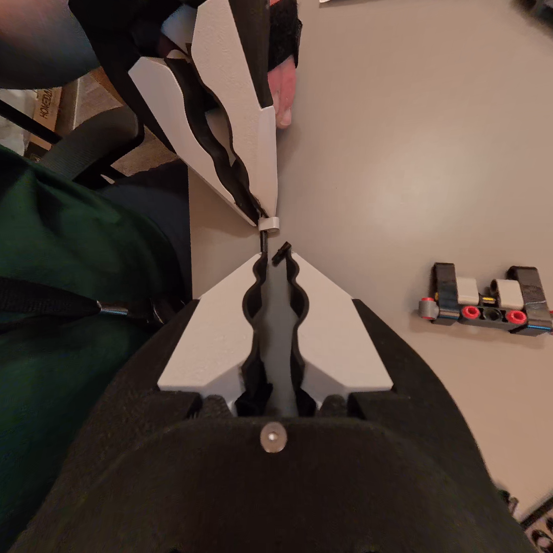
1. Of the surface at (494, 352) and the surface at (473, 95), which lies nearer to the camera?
the surface at (494, 352)
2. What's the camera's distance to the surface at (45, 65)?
20.3 centimeters
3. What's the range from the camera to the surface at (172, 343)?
7.5 centimeters
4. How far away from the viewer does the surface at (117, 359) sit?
14.1 centimeters
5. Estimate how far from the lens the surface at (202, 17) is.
9.8 centimeters
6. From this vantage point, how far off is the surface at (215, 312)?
8.7 centimeters
